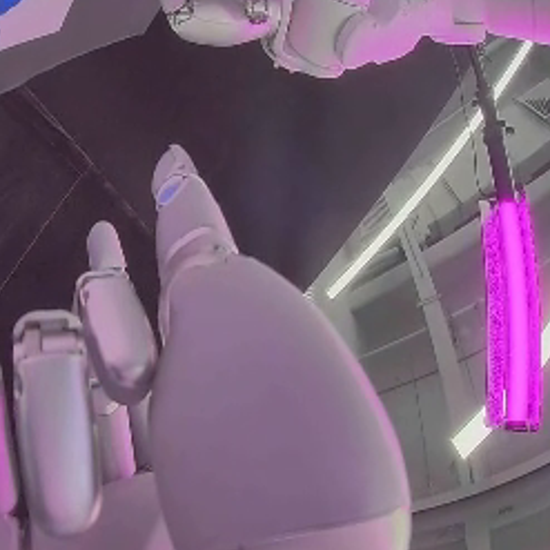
Do you think the point at [388, 310] or the point at [72, 7] is closer to the camera?
(A) the point at [388, 310]
(B) the point at [72, 7]
(B) the point at [72, 7]
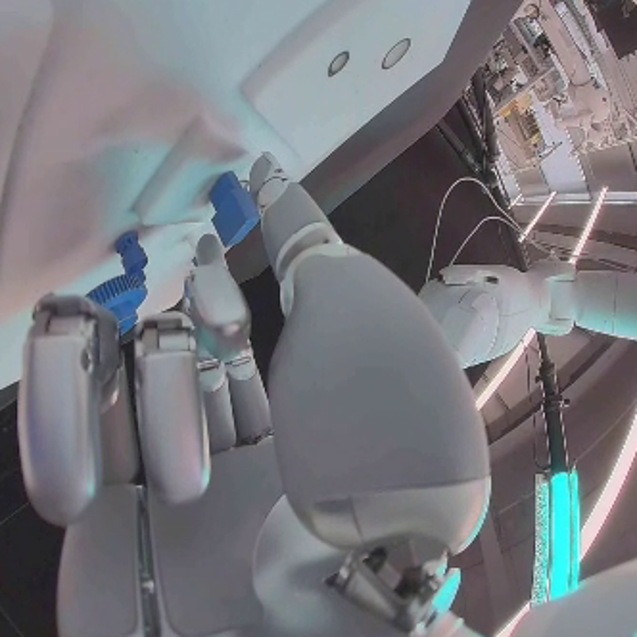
Do you think the point at [355, 70] or the point at [169, 94] is closer to the camera?
(A) the point at [169, 94]
(B) the point at [355, 70]
(A) the point at [169, 94]
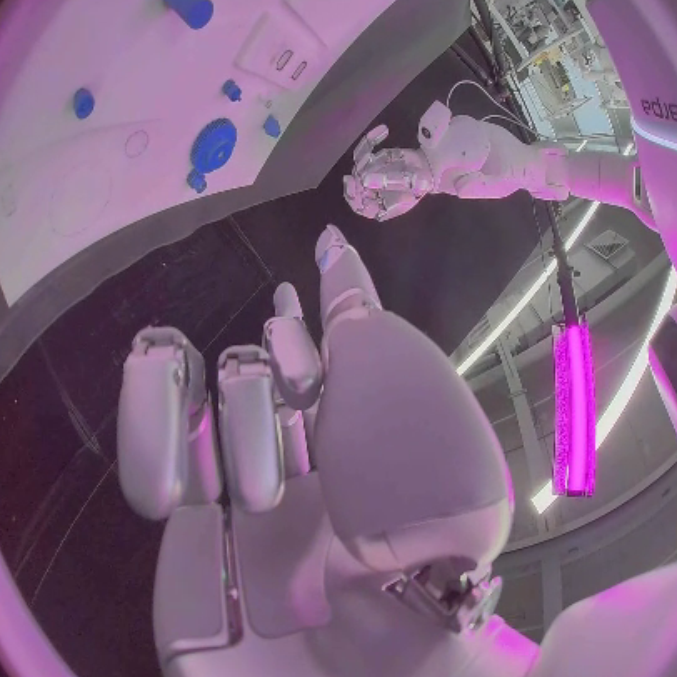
Do you think the point at [174, 162] or the point at [285, 269] is closer to the camera?
(A) the point at [174, 162]
(B) the point at [285, 269]
(A) the point at [174, 162]
